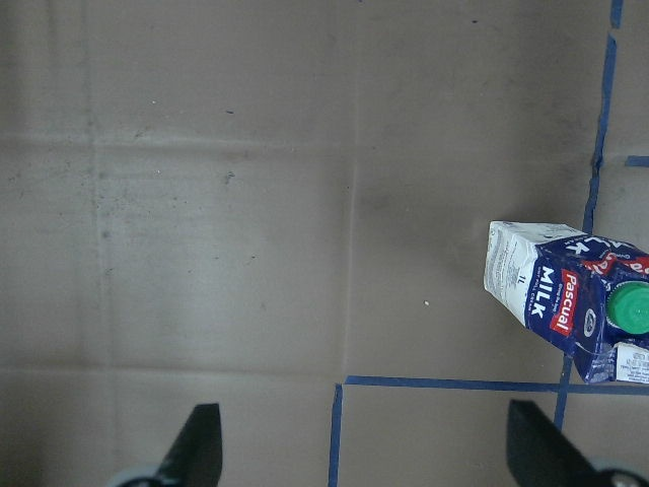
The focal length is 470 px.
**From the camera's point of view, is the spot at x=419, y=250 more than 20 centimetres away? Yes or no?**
yes

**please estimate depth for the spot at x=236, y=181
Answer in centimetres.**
46.1 centimetres

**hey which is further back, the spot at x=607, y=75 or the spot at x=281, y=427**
the spot at x=281, y=427

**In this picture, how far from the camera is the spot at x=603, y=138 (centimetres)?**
45.0 centimetres

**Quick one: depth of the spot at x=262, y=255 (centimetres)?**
47.5 centimetres

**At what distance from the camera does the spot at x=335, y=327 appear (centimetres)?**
48.9 centimetres

